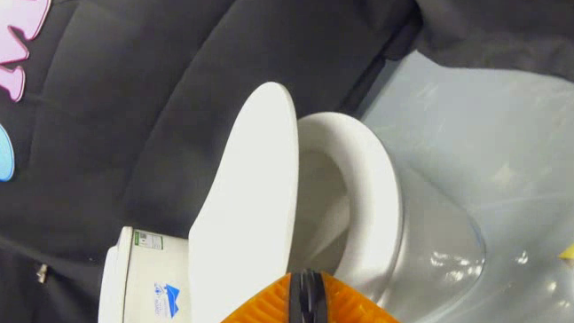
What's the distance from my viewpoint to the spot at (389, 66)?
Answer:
103.5 cm
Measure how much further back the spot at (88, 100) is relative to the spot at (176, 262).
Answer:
10.6 cm
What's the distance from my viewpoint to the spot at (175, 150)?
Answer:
90.7 cm
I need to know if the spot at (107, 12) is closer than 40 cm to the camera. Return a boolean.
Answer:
false
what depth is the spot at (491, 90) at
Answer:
65.8 cm
